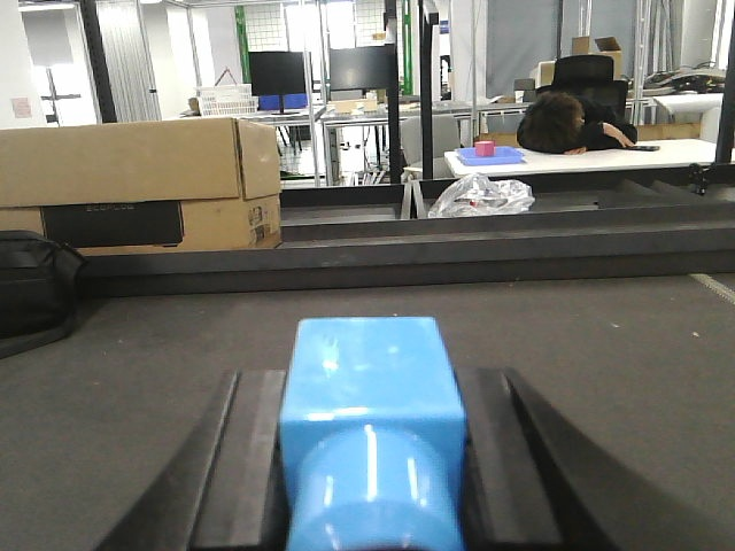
What's the as-the-crow-flies distance from the surface at (272, 192) to the surface at (89, 328)? (in cm) No need to be exact. Just the number.

41

Distance of the surface at (362, 332) relative to the surface at (357, 403)? (in cm) No need to be exact. Just the number.

2

Find how much deeper the surface at (272, 192) is than the surface at (357, 403) in this image. (in cm) No need to be exact. Just the number.

101

I want the depth gap: how far behind the surface at (362, 332) is the surface at (121, 262)? (in cm) No need to be exact. Just the number.

83

